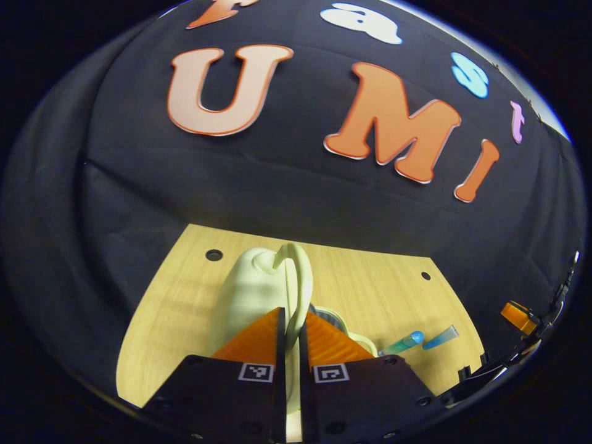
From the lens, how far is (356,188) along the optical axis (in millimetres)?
520

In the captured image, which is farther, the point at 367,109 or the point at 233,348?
the point at 367,109

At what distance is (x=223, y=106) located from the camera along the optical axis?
0.368 meters

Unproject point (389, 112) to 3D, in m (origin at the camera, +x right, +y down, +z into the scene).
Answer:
(0.223, -0.295, 0.362)

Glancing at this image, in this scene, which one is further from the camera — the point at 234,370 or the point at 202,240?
the point at 202,240

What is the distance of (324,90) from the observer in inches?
13.90

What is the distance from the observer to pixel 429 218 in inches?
21.56

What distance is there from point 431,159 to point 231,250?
0.625m

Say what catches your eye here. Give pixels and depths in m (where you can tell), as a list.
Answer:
- wooden table [174,320]: 0.285 m
- curved handle [298,262]
- small pale cream suitcase [248,290]: 0.167 m

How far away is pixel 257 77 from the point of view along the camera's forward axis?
0.322 meters

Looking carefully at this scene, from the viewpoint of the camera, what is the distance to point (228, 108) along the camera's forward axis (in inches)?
14.62

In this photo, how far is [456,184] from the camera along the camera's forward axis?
1.476 ft

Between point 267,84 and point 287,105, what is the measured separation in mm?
75

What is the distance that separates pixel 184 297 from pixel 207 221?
30.1 centimetres

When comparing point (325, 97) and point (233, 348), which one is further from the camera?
point (325, 97)

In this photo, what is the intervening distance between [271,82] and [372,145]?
298mm

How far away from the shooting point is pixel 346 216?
0.581 metres

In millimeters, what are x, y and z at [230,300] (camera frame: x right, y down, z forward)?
(-59, 81, 159)
